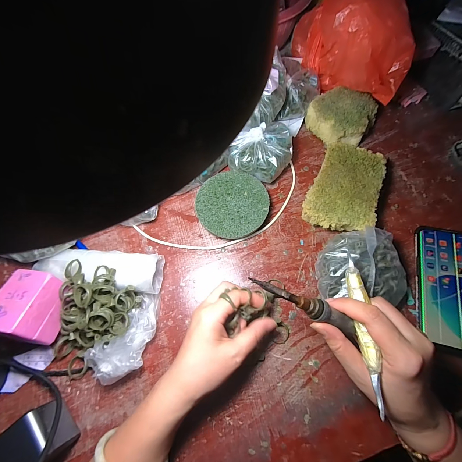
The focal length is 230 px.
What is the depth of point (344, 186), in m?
0.334
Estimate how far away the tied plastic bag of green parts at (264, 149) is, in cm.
37.4
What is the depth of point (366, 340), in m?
0.229
